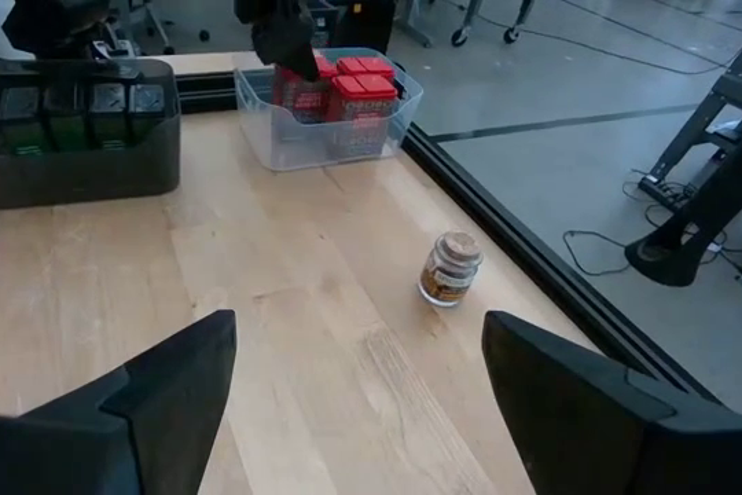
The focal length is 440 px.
How far should I advance the hand so its fingertips are level with the jar at 452,268? Answer in a sentence.

The fingertips would draw level with the jar at 452,268 after a forward move of 0.230 meters.

Which side of the fingers is the jar at 452,268 on, and how far over? Answer in a sentence.

The left-right offset of the jar at 452,268 with respect to the end effector is 0.098 meters right.

